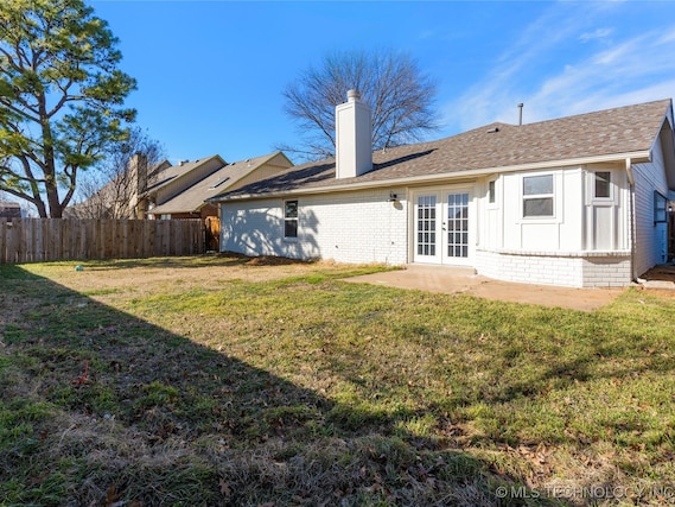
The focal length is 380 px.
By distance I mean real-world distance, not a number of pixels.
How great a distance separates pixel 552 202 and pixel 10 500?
875cm

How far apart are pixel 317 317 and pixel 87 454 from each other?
3393 mm

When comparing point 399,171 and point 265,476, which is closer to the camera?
point 265,476

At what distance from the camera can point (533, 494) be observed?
6.33ft

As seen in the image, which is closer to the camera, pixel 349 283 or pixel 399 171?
pixel 349 283

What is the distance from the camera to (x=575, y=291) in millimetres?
7185

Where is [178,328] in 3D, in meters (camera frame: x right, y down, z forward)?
(-2.04, 0.96, 4.84)

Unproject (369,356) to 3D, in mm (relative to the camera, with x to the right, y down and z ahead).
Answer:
(323, 1045, 3856)

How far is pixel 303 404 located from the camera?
114 inches

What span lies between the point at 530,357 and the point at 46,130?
17.1 metres

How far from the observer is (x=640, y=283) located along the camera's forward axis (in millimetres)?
7605

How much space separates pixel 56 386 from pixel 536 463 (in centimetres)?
355

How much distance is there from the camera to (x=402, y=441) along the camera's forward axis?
238cm

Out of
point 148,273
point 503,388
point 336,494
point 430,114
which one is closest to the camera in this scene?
point 336,494

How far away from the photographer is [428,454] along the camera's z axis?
88.9 inches

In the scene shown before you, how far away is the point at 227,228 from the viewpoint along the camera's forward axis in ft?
56.7

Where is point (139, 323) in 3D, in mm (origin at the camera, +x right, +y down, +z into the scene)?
(-2673, 941, 5087)

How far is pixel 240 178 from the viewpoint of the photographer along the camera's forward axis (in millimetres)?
22604

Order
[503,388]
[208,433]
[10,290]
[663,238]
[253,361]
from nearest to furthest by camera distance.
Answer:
[208,433] < [503,388] < [253,361] < [10,290] < [663,238]

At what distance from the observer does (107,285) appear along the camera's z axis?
8.22 m

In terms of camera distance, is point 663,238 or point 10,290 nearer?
point 10,290

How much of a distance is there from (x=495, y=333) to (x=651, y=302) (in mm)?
3463

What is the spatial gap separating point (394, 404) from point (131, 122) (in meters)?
17.0
